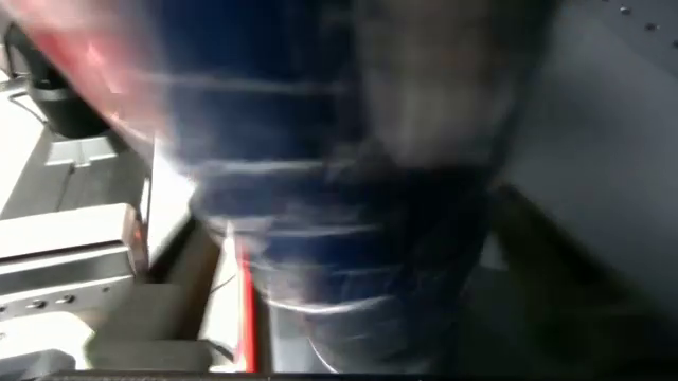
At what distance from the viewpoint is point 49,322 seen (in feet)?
1.024

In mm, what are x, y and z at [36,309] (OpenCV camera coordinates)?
(-284, 114, 327)

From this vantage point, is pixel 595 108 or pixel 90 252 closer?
pixel 595 108

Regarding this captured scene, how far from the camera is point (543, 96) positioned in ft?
0.897

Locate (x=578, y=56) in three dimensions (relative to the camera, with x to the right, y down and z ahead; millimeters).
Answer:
(209, -116, 297)

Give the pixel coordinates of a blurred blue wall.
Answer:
(349, 211)

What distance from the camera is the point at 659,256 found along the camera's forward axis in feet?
0.615

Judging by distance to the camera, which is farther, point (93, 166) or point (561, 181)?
point (93, 166)

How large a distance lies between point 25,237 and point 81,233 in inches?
2.05

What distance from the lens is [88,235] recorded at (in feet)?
1.156

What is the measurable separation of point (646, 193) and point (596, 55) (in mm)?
147

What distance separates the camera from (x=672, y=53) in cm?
24.0

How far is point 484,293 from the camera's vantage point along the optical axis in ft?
0.604

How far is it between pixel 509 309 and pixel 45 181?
19.03 inches

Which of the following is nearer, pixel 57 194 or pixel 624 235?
pixel 624 235

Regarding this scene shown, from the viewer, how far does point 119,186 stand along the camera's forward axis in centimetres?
40.4

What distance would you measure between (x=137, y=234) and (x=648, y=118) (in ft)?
1.544

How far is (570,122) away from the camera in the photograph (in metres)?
0.253
